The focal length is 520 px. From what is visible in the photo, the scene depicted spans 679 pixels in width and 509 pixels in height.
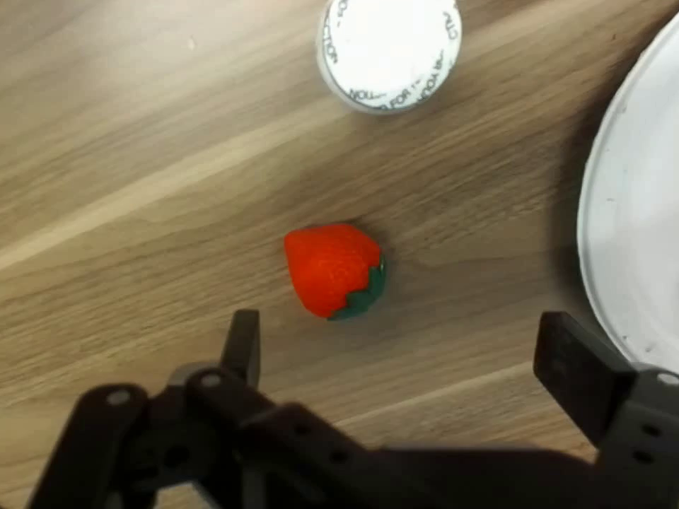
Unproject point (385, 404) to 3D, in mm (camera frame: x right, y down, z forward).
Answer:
(25, 83, 288)

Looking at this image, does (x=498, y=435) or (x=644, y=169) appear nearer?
(x=644, y=169)

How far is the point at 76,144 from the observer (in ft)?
0.796

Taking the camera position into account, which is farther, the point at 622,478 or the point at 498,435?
the point at 498,435

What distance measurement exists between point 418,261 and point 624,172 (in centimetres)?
9.5

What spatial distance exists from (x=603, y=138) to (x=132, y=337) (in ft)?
0.807

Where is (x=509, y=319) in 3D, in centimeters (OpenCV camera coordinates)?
(8.6, 3.3, 27.0)

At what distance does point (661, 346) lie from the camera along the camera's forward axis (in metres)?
0.253

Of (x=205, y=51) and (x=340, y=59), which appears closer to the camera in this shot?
(x=340, y=59)

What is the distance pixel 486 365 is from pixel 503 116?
0.127 m

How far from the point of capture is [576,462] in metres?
0.096

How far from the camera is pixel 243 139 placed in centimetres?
24.1

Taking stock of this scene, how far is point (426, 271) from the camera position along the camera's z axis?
0.262m

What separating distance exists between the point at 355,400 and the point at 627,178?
0.171 meters

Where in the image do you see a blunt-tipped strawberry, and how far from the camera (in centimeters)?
(332, 269), 21.8 centimeters

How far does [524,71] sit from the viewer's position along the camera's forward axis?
230 millimetres

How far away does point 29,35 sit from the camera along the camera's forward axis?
22.7cm

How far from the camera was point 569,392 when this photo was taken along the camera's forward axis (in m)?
0.145
